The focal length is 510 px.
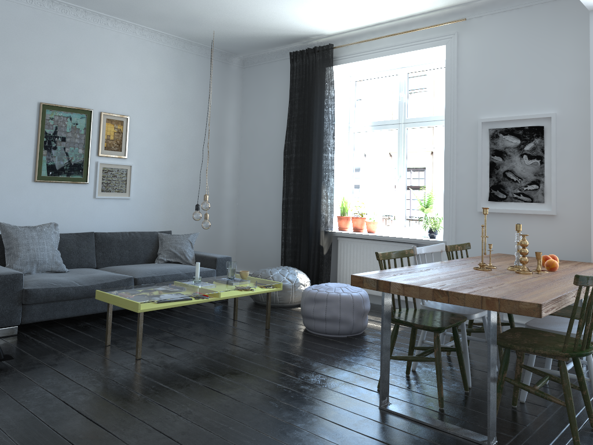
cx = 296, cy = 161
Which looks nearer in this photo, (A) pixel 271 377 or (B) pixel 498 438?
(B) pixel 498 438

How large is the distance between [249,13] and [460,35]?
7.22 feet

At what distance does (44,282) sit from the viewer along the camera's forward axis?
4.18 m

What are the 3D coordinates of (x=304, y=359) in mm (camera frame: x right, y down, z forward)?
(60, 1404, 3620)

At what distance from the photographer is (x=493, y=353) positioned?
2450 mm

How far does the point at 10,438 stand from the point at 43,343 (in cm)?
155

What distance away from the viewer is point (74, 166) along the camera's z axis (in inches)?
216

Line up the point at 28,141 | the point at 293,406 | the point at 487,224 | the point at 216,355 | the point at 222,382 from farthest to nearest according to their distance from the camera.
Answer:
the point at 28,141, the point at 487,224, the point at 216,355, the point at 222,382, the point at 293,406

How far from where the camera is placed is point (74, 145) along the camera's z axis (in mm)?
5490

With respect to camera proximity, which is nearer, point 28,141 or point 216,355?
point 216,355

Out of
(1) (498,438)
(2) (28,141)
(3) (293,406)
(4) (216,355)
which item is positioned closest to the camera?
(1) (498,438)

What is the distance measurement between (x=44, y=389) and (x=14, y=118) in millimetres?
3063

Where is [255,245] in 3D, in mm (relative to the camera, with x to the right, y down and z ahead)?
(-551, 1136, 6877)

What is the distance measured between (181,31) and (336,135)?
2268mm

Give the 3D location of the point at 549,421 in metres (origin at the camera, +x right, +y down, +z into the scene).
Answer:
(1.34, 1.37, 2.70)

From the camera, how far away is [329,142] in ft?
19.6

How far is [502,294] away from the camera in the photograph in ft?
8.00

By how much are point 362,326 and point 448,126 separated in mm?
2148

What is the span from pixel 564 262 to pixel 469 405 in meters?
1.65

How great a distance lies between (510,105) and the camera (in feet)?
15.6

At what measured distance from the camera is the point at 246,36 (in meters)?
6.25

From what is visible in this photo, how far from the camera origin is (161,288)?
10445 millimetres

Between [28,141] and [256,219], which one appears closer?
[28,141]
